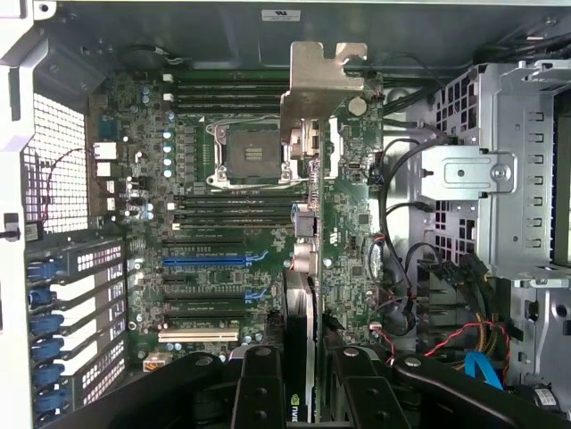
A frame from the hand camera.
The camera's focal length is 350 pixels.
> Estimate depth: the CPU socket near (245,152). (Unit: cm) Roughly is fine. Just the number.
38
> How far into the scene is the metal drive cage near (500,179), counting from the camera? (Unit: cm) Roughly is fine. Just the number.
31
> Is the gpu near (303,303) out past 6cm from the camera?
yes
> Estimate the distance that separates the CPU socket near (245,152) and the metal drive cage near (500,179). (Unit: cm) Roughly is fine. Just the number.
25
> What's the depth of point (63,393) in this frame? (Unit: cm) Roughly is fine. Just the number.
28
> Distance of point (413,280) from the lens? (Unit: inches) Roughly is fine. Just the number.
15
